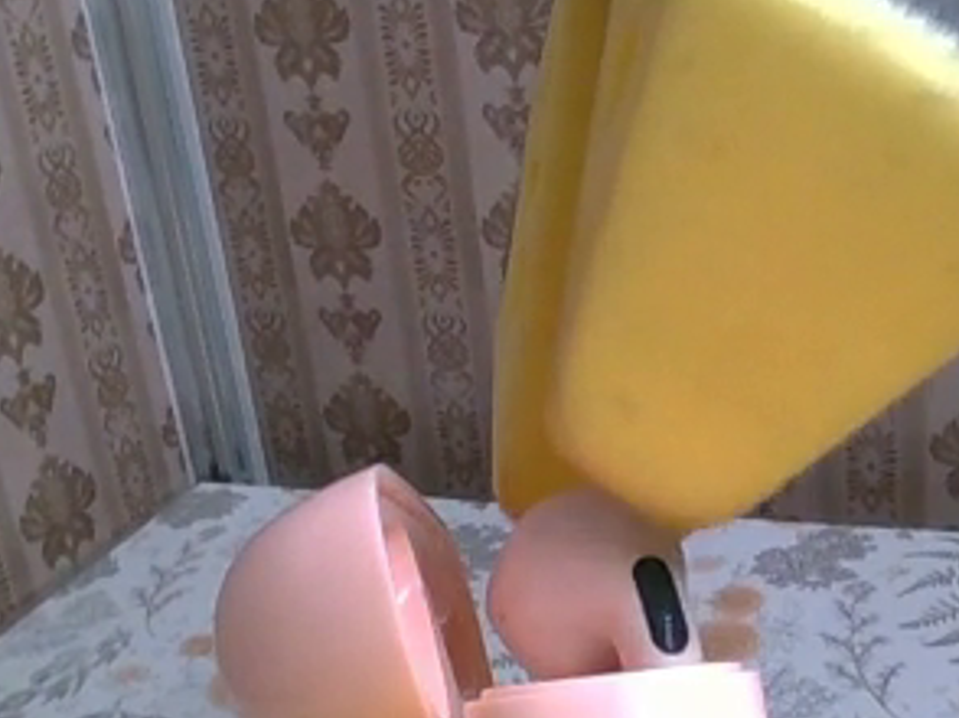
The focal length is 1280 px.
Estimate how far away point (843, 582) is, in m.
0.682
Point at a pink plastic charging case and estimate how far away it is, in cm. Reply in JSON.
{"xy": [347, 628], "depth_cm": 8.1}
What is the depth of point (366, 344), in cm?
87.5
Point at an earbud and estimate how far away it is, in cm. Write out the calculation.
Position in the image: (585, 592)
Edges: (492, 593), (683, 572)
Size in the image = √((683 − 492)² + (593 − 572)²) = 192 px
Physical size ≈ 1.5 cm
Depth = focal length × physical size ÷ size in the image = 1280 × 1.5 ÷ 192 = 10.0 cm
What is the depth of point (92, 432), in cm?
82.8
